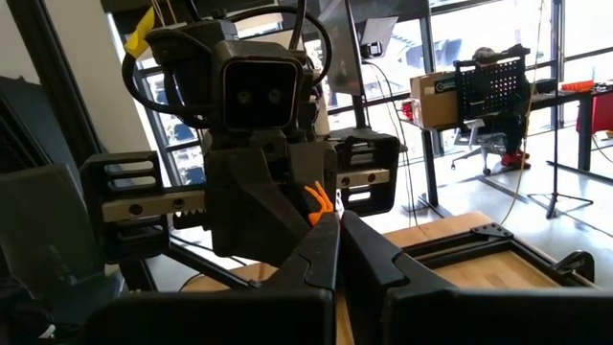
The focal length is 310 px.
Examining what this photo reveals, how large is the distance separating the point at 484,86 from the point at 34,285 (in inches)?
109.15

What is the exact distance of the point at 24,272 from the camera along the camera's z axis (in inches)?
55.23

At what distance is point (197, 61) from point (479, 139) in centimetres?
323.6

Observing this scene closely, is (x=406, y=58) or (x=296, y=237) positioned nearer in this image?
(x=296, y=237)

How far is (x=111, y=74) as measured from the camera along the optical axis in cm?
323.0

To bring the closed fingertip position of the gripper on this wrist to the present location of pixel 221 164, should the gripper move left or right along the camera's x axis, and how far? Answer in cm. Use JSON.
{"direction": "left", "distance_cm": 5.5}

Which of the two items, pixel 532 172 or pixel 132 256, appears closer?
pixel 132 256

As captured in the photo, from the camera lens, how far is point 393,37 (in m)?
3.437

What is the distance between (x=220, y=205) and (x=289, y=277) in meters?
0.103

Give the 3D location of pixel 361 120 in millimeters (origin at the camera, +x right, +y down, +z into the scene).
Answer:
(234, -247, 1458)

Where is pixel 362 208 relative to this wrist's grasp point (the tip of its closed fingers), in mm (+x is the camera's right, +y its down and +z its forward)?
(26, 7, 112)

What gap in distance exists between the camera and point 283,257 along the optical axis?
13.6 cm

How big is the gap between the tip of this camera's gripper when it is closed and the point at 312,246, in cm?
3.3

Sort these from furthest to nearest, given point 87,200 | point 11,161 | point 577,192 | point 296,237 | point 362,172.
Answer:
point 577,192 → point 11,161 → point 362,172 → point 87,200 → point 296,237

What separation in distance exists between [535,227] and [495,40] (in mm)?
2367

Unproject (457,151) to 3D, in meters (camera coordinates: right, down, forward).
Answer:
(1.665, -0.240, 3.537)

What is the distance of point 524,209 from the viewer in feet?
7.774

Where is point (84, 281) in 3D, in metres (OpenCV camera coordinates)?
(-1.093, 0.521, 1.477)

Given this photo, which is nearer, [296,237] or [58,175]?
[296,237]

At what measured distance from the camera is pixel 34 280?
4.654 ft

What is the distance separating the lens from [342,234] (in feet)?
0.295

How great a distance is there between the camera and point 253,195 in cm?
14.6

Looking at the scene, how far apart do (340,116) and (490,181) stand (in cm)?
158.1

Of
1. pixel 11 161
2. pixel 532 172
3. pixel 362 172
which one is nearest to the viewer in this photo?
pixel 362 172

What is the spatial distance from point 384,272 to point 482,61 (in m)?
2.405

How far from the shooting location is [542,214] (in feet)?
7.417

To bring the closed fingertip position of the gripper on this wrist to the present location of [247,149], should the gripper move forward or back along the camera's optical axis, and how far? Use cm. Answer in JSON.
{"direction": "forward", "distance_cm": 5.0}
